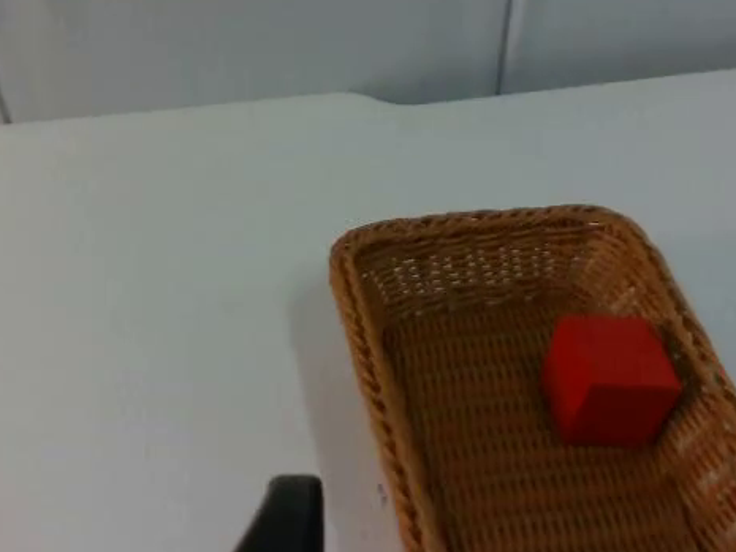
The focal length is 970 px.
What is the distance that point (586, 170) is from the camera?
2.376ft

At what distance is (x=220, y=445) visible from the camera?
1.744 ft

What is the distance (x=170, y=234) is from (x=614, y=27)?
409 millimetres

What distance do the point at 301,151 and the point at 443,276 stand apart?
197 millimetres

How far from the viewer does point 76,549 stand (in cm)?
48.3

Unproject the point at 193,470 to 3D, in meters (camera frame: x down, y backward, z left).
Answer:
(0.105, -0.519, 0.093)

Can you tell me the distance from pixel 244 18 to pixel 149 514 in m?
0.39

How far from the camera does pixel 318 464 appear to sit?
1.721ft

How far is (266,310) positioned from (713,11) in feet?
1.56

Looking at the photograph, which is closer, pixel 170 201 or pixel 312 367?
pixel 312 367

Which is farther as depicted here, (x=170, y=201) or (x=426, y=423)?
(x=170, y=201)

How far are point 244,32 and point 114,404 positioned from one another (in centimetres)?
31.8

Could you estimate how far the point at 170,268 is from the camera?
0.63 m

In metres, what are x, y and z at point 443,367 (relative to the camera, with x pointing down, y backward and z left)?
(0.053, -0.563, -0.044)

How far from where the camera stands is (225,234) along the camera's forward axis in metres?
0.66

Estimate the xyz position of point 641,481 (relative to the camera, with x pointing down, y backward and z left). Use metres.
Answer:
(0.107, -0.513, -0.141)

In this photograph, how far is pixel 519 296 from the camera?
0.60m

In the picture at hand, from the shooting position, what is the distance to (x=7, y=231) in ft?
2.14

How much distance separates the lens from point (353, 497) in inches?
20.11

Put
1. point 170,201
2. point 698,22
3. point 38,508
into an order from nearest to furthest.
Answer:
point 38,508, point 170,201, point 698,22

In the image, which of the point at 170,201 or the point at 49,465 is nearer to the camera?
the point at 49,465

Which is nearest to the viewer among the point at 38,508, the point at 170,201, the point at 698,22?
the point at 38,508

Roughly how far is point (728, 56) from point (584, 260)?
0.37 m
